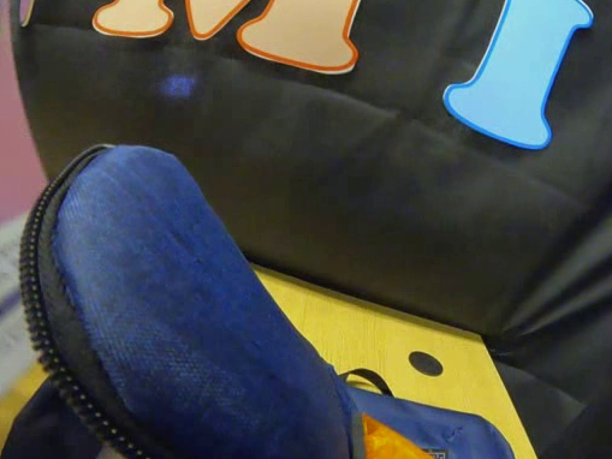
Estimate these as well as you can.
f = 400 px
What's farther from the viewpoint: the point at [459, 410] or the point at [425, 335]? The point at [425, 335]
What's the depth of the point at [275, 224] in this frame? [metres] ~0.514 meters
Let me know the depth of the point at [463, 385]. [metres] ~0.417 meters
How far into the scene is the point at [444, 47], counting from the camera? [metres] ~0.390 meters
